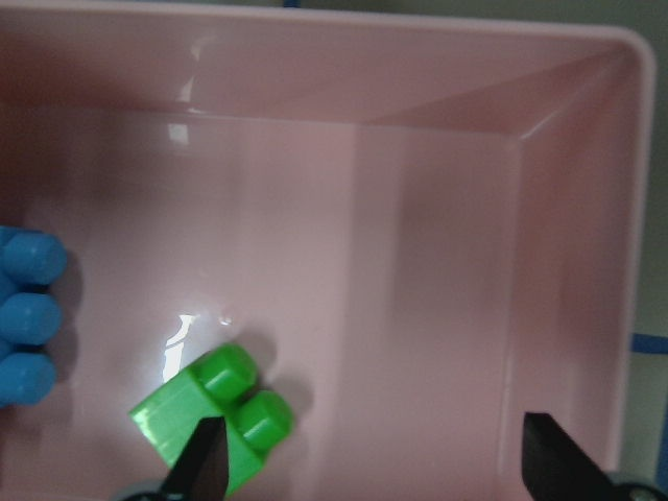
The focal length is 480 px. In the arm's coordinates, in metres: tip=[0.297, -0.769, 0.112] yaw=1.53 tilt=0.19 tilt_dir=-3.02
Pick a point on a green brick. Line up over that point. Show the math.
Green brick: at (193, 410)
Where the gripper would land: (366, 373)
Gap right in the picture ≈ -0.087 m
Gap up in the picture ≈ -0.014 m
Picture right, in the arm's axes = (cos(yaw), sin(yaw)) = (cos(1.53), sin(1.53)) = (0.041, 0.999)
Picture up, in the arm's axes = (-sin(yaw), cos(yaw)) = (-0.999, 0.041)
Move = gap right × picture right + gap up × picture up = -0.087 × (0.041, 0.999) + (-0.014) × (-0.999, 0.041) = (0.010, -0.087) m
New position = tip + move = (0.297, -0.769) + (0.010, -0.087) = (0.307, -0.856) m
Length of the move = √(0.010² + (-0.087)²) = 0.088 m
Lined up to begin with (within 0.02 m)? 0.088 ≥ 0.02, so no
